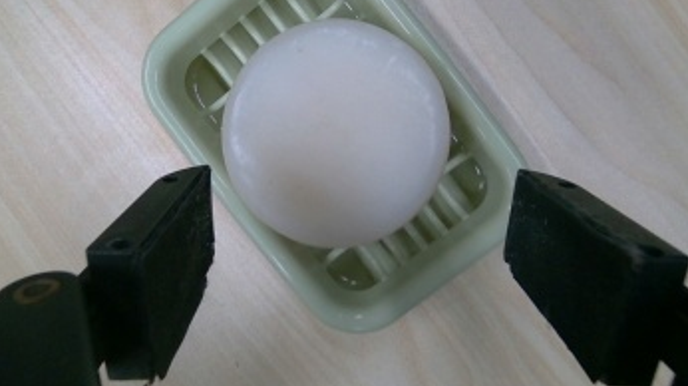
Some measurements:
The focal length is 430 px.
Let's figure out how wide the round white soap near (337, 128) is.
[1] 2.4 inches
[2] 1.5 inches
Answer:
1
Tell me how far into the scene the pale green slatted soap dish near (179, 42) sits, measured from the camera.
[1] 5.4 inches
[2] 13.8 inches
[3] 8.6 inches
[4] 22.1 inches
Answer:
1
